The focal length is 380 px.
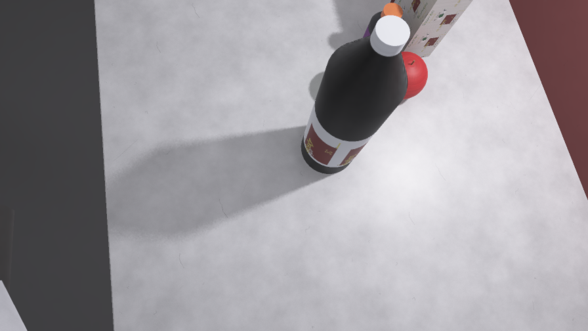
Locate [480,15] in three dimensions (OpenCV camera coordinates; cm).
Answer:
(35.7, -28.6, 71.9)

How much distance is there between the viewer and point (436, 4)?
0.533 metres

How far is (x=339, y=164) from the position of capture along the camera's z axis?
553 millimetres

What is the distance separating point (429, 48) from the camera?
653 mm

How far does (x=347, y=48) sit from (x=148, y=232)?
388 mm

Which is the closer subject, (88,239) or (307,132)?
(307,132)

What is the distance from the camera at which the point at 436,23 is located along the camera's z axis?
0.581 meters

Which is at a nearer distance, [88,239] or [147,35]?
[147,35]

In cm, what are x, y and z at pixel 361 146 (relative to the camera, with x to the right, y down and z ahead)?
(8.8, -2.5, 49.0)

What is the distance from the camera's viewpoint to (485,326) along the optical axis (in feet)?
1.840

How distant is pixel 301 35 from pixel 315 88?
0.344 ft

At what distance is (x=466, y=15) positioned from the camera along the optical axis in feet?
2.349

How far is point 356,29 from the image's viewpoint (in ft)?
2.245

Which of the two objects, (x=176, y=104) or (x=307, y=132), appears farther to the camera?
(x=176, y=104)

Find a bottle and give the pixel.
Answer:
(356, 96)

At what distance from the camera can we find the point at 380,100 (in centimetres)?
36.9

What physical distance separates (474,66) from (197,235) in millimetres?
566

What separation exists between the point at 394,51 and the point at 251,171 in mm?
329
